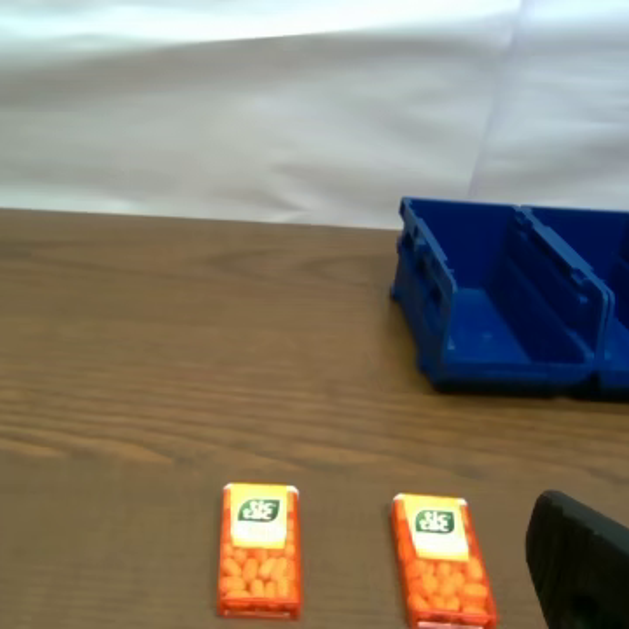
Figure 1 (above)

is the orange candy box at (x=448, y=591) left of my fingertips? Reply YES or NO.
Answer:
NO.
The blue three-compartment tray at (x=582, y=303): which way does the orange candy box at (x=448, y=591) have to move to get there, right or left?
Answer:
Right.
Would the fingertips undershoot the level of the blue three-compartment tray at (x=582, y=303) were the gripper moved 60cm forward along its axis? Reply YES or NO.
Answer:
NO.
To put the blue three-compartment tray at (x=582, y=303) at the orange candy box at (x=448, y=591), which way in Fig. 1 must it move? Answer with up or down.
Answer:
Down.
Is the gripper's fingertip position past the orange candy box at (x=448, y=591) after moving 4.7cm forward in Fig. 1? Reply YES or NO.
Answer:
NO.
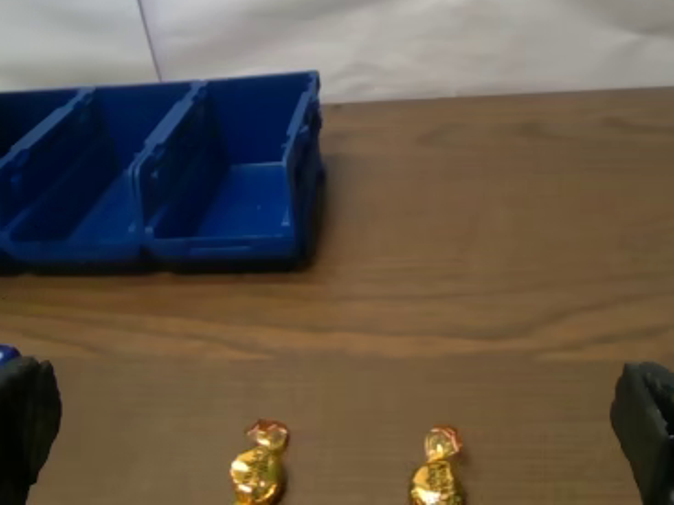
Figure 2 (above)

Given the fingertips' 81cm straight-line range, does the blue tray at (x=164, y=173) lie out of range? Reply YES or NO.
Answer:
NO.
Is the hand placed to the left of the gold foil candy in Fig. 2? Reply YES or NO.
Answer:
NO.
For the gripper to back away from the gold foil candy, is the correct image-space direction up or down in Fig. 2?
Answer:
Up.
